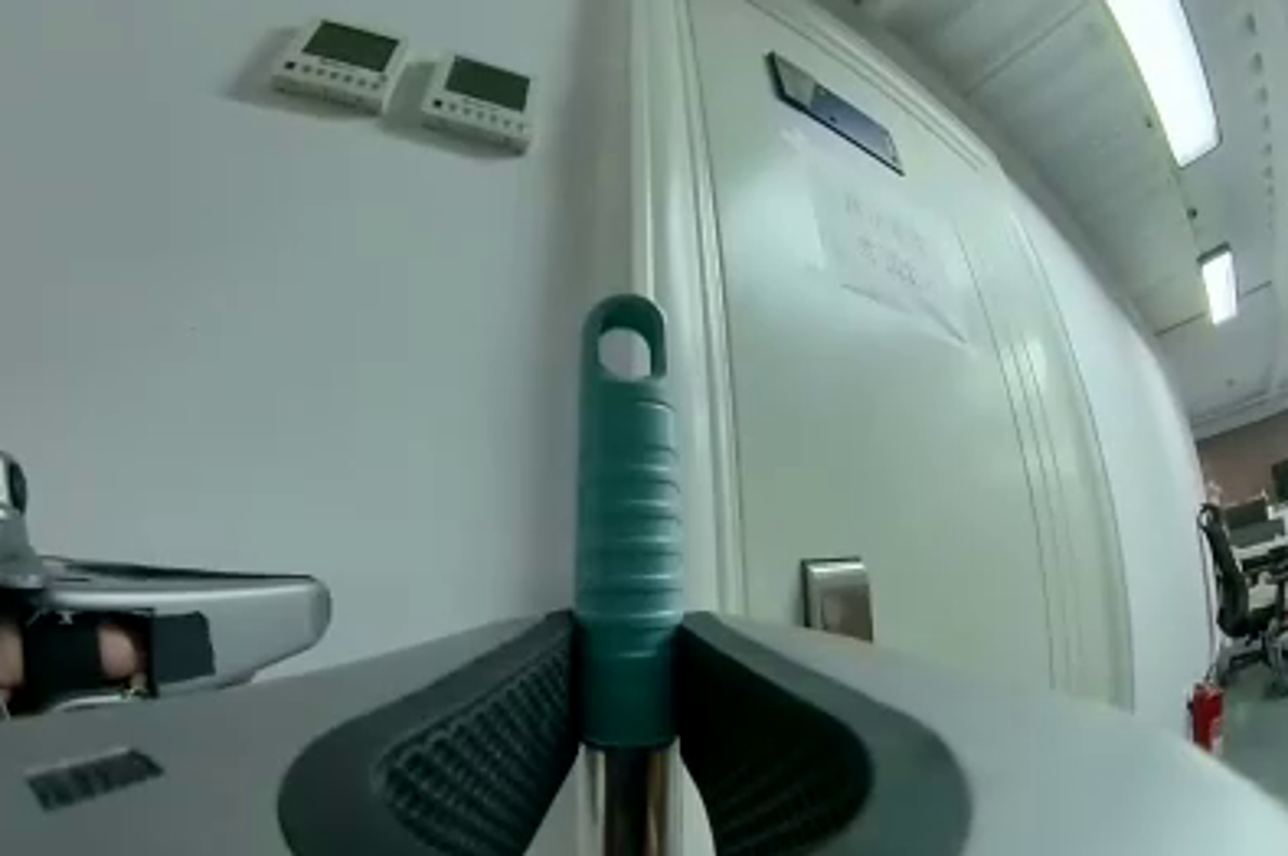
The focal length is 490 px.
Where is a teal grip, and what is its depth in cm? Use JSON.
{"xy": [629, 504], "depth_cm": 10.0}
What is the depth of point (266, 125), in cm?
28.0
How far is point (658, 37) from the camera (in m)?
0.51
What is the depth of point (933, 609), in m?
0.42
